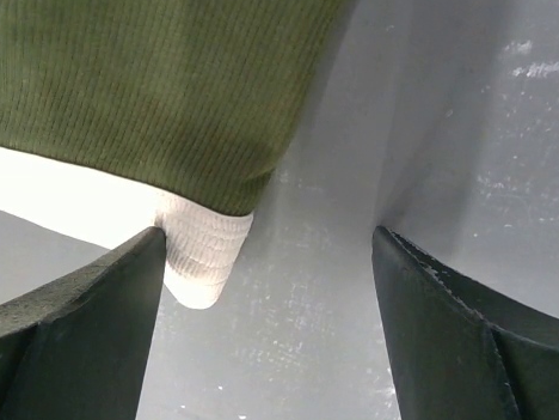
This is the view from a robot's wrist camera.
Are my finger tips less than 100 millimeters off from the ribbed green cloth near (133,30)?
yes
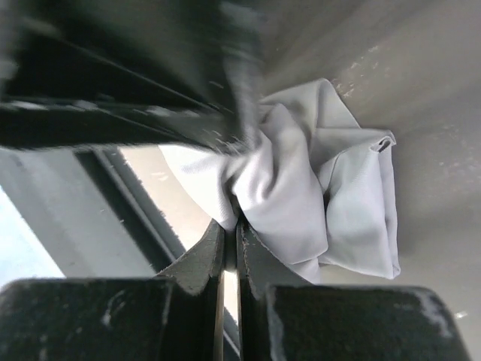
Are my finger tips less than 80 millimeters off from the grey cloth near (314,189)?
yes
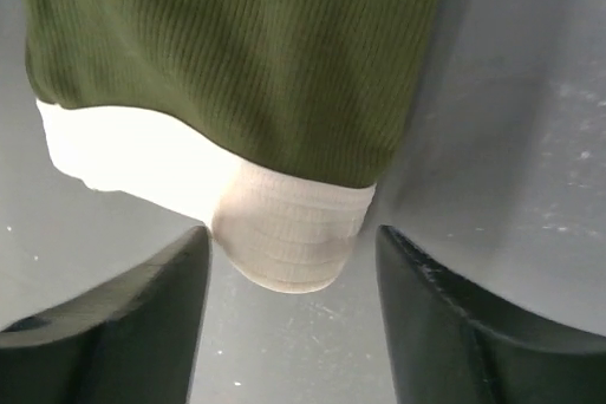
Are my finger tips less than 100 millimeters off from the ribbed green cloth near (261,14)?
yes
